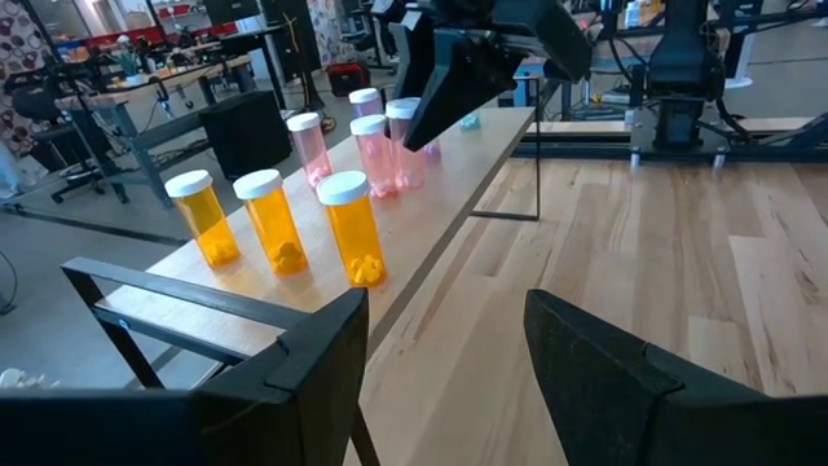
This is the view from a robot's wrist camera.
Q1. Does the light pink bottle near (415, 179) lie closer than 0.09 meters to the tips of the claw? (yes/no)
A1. no

